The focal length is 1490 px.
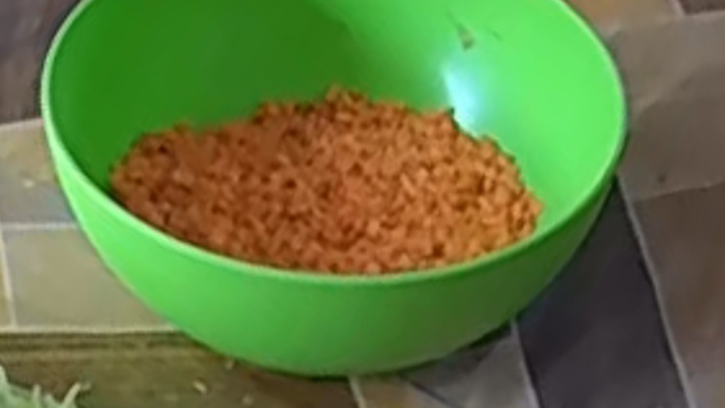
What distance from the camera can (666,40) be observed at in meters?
0.67

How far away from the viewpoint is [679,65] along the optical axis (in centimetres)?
65.3

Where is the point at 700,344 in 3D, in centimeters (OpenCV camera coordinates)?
(11.8, 4.9, 52.5)

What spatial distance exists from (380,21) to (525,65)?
6.3cm

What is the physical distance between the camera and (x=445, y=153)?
54.5 cm

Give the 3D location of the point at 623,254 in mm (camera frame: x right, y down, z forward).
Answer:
(96, 18, 556)

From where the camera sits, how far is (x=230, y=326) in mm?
455

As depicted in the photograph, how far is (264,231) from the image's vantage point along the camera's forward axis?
0.51 meters

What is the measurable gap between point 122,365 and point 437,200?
12.2 cm

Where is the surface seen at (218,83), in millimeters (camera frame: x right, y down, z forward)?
(-54, -45, 557)

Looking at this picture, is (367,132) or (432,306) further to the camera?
(367,132)

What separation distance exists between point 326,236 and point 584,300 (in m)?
0.09

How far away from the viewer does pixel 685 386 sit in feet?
1.67

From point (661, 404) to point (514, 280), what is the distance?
9.2 cm

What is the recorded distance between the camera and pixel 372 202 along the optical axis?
0.52m

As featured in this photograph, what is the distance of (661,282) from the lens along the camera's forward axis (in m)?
0.55

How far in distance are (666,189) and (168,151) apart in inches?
7.73

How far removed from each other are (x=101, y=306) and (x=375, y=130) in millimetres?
119

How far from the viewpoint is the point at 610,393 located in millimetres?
504
